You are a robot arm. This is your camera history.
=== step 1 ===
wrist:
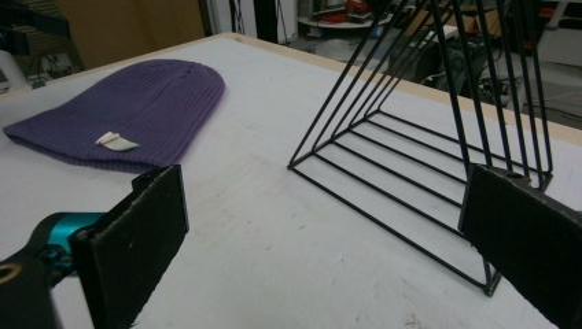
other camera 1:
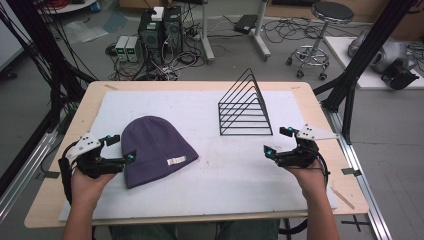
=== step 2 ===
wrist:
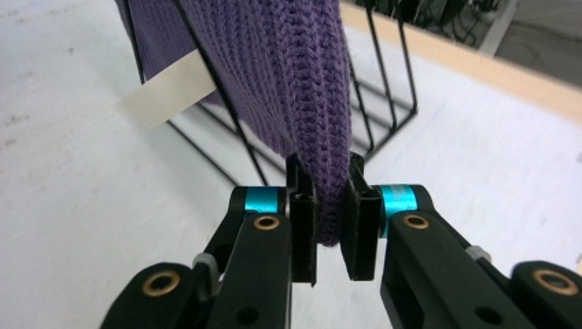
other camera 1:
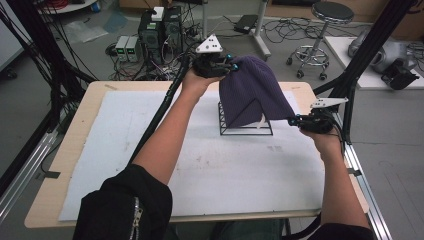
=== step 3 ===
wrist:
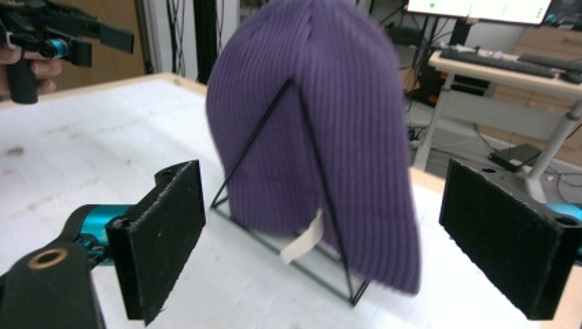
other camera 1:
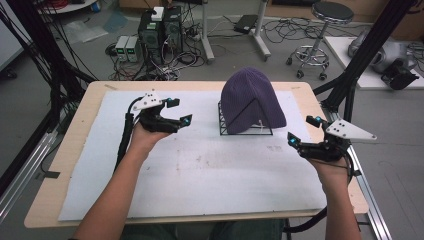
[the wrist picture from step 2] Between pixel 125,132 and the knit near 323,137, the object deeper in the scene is pixel 125,132.
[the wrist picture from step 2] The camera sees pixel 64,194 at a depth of 8.8 inches.
